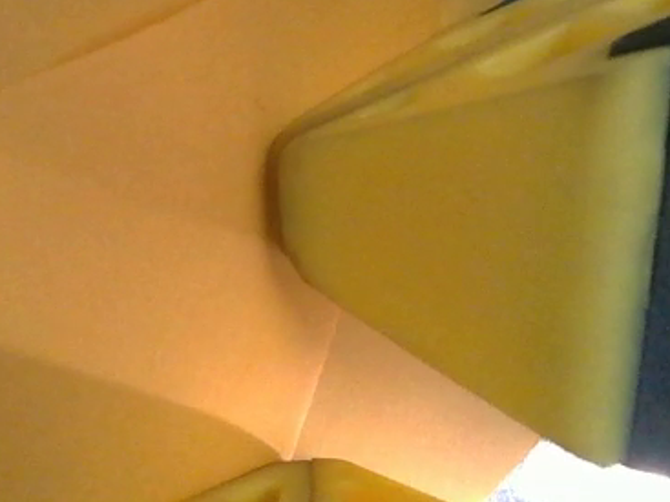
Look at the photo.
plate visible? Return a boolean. false
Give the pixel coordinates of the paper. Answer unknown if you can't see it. x=68, y=159
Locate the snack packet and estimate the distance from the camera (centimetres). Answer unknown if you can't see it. unknown
